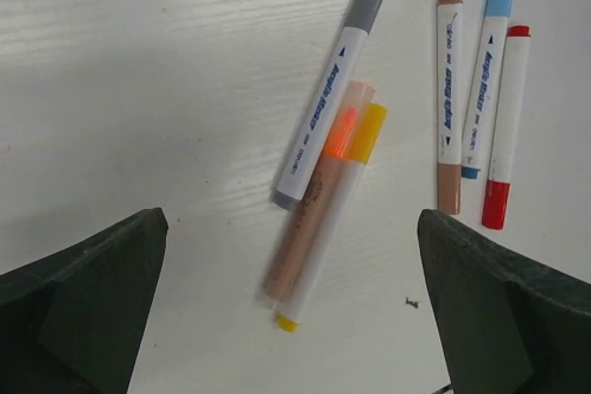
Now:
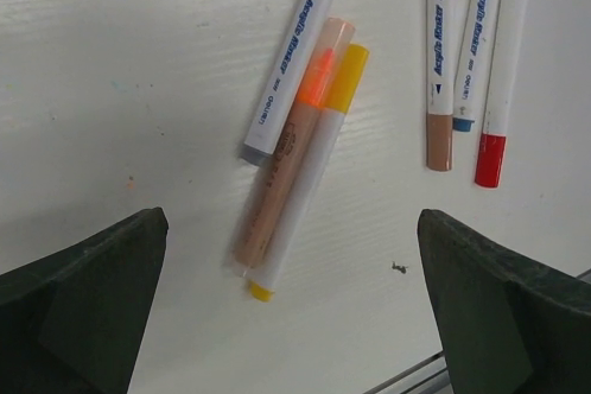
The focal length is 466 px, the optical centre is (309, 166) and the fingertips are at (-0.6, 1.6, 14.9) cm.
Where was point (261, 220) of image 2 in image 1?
[290, 258]
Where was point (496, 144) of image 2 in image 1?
[501, 189]
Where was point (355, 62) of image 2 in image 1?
[375, 119]
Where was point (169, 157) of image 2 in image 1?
[211, 202]
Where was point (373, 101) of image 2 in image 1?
[390, 152]
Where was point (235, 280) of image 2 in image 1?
[265, 312]
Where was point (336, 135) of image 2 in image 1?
[357, 182]
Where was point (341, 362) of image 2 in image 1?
[358, 391]
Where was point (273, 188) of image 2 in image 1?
[301, 229]
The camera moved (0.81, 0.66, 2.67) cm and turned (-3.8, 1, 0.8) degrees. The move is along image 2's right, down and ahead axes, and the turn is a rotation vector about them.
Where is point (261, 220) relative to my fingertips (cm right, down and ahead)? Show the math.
Same point in image 1: (290, 258)
Lens distortion: small
Corrected for the turn = (290, 258) rotated by (3.8, -1, -0.8) degrees = (283, 227)
Parallax in x = 283 − 261 = 22 px
Pixels from centre = 283 − 309 = -26 px
Depth = (focal length × move right − pixels from centre × move ahead) / parallax = (466 × 0.81 − (-26) × 2.67) / 22 = (377.46 − (-69.42)) / 22 = 446.88 / 22 = 20.3 cm
Right of the camera = (x − centre x) × depth / focal length = (261 − 309) × 20.3 / 466 = -2.1 cm
Down from the camera = (y − centre y) × depth / focal length = (220 − 166) × 20.3 / 466 = 2.4 cm
Offset = (right, down, depth) − fingertips = (-2.1, 2.4, 20.3) − (-0.6, 1.6, 14.9) = (-1.5, 0.8, 5.4) cm
Would the fingertips close on that exact spot? no
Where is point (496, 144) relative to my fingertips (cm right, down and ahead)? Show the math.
Same point in image 1: (501, 189)
Lens distortion: small, but the shift is too small to rely on once the turn is undone
Estimated depth ≈ 25.7 cm
Right of the camera = (x − centre x) × depth / focal length = (496 − 309) × 25.7 / 466 = 10.3 cm
Down from the camera = (y − centre y) × depth / focal length = (144 − 166) × 25.7 / 466 = -1.2 cm
Offset = (right, down, depth) − fingertips = (10.3, -1.2, 25.7) − (-0.6, 1.6, 14.9) = (10.9, -2.8, 10.8) cm
Would the fingertips close on that exact spot? no
